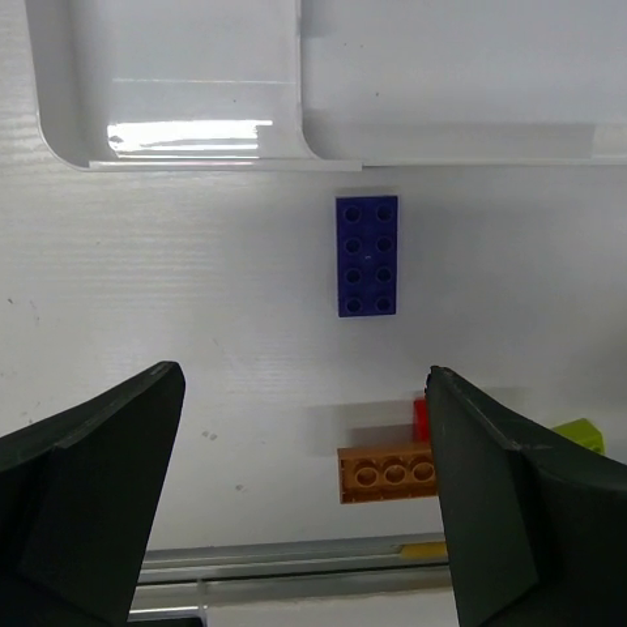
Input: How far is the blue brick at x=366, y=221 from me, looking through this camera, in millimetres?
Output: About 263 mm from the camera.
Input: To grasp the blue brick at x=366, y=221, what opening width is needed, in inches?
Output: Looks like 1.2 in.
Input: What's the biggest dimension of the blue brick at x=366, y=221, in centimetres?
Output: around 6.2 cm
